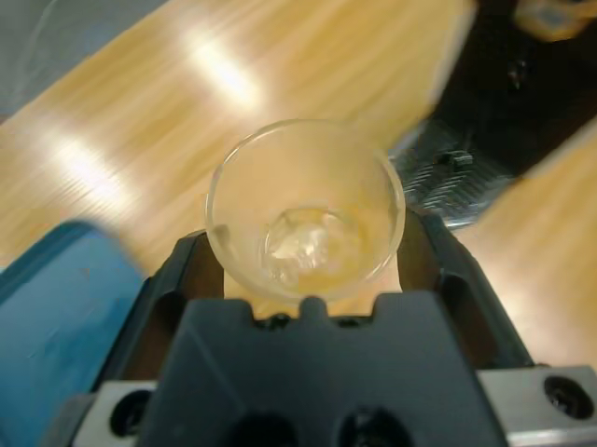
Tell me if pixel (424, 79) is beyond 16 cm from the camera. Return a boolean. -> true
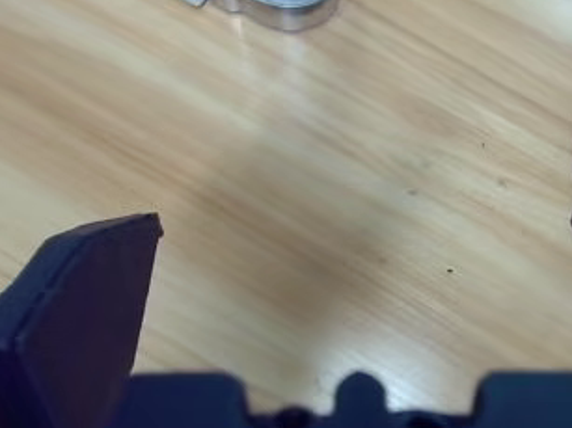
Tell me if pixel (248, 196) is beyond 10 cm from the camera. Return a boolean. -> true
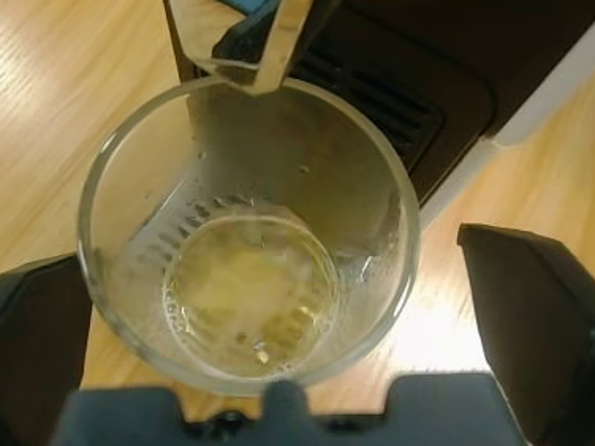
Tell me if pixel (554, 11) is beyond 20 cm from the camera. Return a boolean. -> false
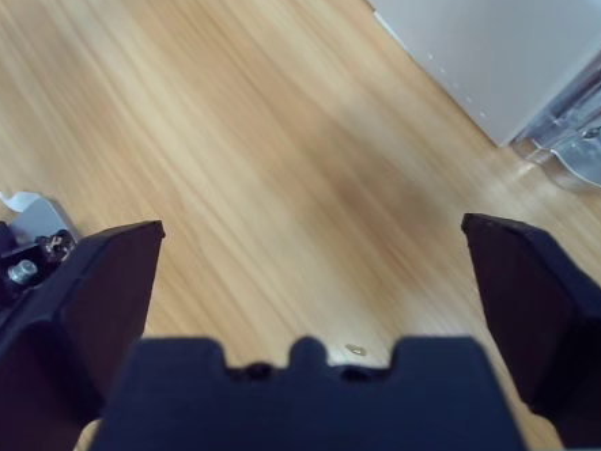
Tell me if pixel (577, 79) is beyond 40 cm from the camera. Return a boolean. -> false
